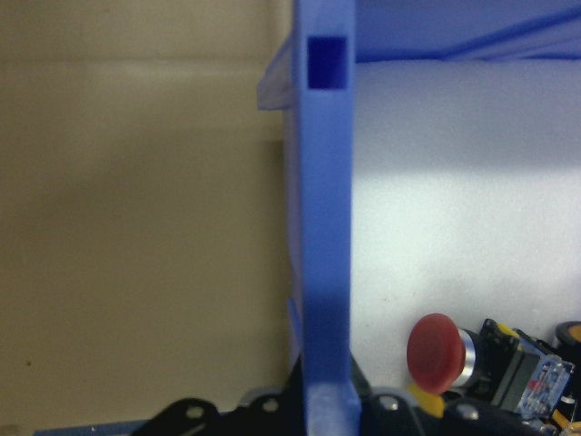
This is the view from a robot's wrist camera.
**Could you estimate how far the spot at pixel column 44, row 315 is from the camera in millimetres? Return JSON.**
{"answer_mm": 267}

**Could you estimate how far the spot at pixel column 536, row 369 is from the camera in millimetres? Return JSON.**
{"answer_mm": 226}

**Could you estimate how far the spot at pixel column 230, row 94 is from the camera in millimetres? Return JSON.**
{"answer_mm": 256}

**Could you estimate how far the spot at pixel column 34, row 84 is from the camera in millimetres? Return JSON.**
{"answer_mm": 243}

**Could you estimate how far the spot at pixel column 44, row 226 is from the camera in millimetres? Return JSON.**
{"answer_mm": 257}

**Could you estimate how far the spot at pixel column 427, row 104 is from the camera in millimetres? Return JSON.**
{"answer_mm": 232}

